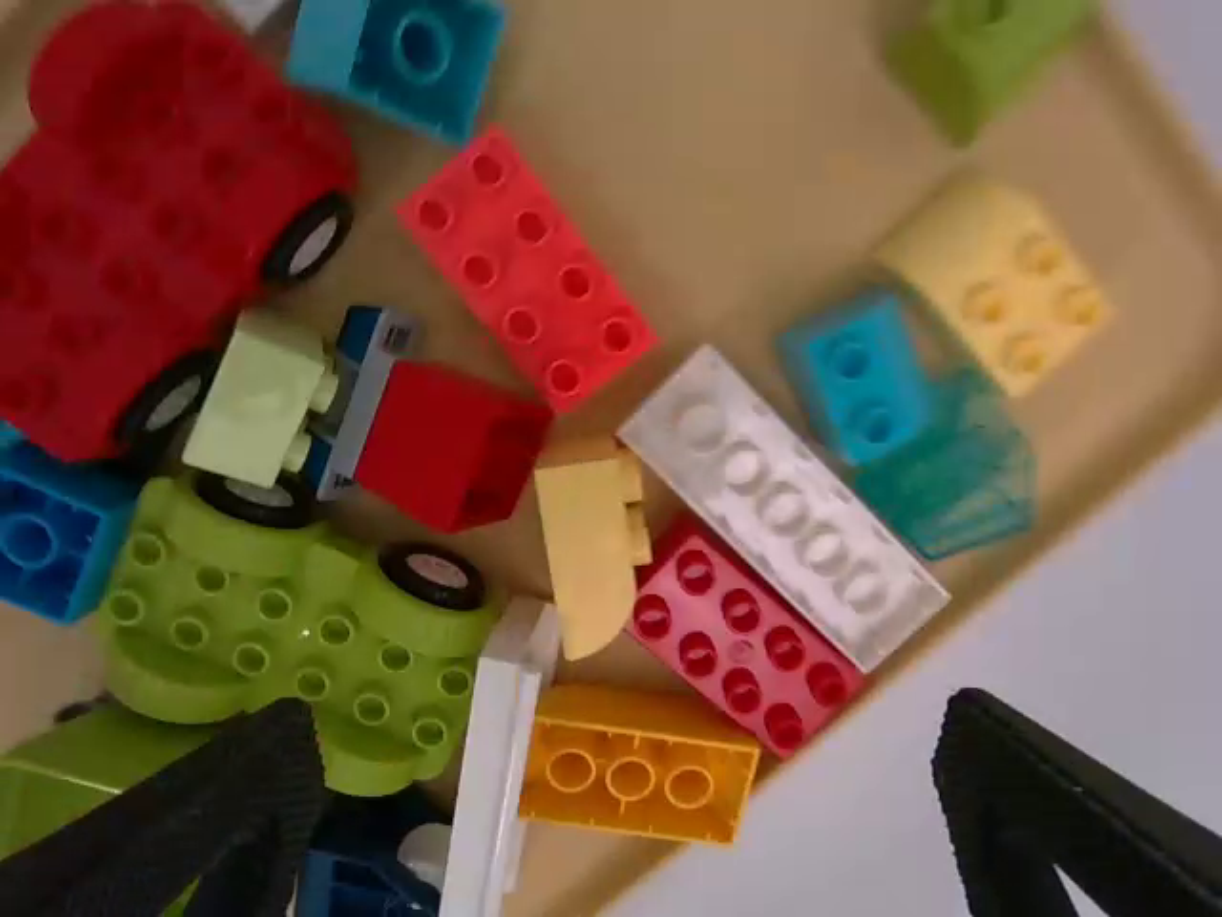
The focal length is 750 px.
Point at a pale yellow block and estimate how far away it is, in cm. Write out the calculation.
Location: (995, 277)
Edge pixels: (933, 203), (1074, 353)
Size in the image = √((1074 − 933)² + (353 − 203)²) = 206 px
True size ≈ 5.2 cm
Distance = focal length × true size ÷ size in the image = 750 × 5.2 ÷ 206 = 18.9 cm
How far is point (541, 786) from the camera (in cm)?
20.2
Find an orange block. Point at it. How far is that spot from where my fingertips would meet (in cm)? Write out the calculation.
Where the fingertips would meet: at (631, 736), depth ≈ 9.5 cm
Orange block: at (642, 768), depth ≈ 20.4 cm
Forward = object depth − fingertip depth = 20.4 − 9.5 = 10.9 cm
Right of the fingertips ≈ 0.4 cm
Down from the fingertips ≈ 4.9 cm
Distance = √(forward² + right² + down²) = √(10.9² + 0.4² + 4.9²) = 12.0 cm
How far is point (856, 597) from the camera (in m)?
0.206
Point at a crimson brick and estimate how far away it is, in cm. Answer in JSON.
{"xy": [739, 639], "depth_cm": 19.7}
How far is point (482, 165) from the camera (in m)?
0.178
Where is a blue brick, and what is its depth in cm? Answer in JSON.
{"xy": [854, 375], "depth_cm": 17.4}
